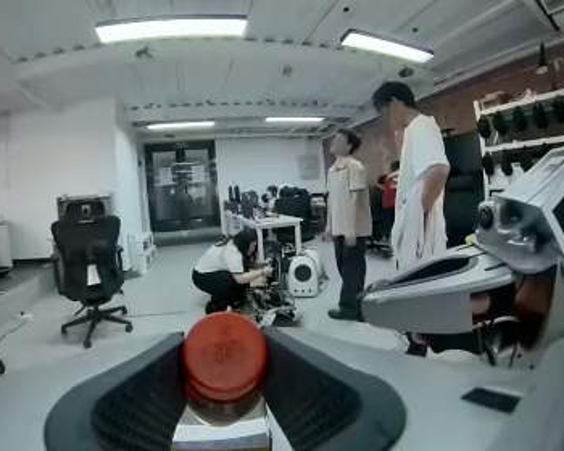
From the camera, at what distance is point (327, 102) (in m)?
4.901

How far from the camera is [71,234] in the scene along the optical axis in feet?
4.493

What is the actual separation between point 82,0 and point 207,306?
310.3cm

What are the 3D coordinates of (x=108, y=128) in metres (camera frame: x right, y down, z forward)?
(-2.641, -1.515, 2.956)

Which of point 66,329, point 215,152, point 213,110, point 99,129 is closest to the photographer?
point 66,329

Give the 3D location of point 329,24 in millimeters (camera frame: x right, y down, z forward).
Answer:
(639, -2214, 2255)

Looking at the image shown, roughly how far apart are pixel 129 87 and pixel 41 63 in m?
1.412

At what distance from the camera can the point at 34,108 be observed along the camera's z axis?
238.2 cm

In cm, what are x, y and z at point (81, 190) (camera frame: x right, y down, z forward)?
(-303.2, -49.2, 288.3)

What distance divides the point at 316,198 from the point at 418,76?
11.443 feet

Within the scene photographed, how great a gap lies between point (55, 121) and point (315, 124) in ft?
16.923

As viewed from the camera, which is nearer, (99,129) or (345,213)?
(345,213)

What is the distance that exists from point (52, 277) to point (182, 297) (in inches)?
81.21

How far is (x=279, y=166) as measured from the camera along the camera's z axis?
5375 millimetres

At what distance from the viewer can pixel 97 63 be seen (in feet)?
5.958

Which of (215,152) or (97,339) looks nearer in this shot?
(97,339)

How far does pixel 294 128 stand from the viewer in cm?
520.7

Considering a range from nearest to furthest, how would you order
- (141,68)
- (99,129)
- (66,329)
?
(66,329) → (141,68) → (99,129)

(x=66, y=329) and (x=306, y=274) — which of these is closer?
(x=66, y=329)

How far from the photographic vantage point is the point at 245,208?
12.176ft

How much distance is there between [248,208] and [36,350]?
10.165ft

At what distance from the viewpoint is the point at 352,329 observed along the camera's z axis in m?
1.995

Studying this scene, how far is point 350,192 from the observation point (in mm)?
1916
